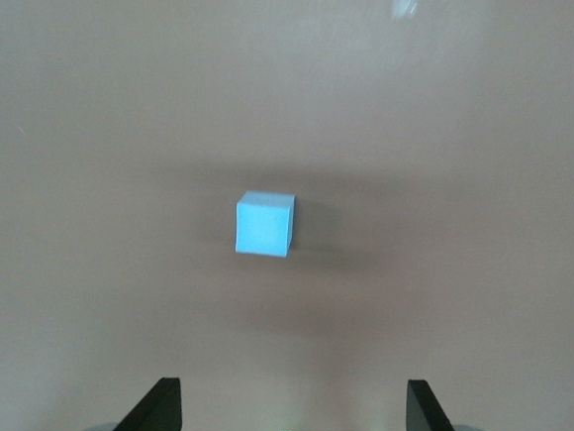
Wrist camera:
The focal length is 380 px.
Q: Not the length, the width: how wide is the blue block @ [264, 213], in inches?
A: 2.5 in.
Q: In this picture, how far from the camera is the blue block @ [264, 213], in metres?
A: 0.438 m.
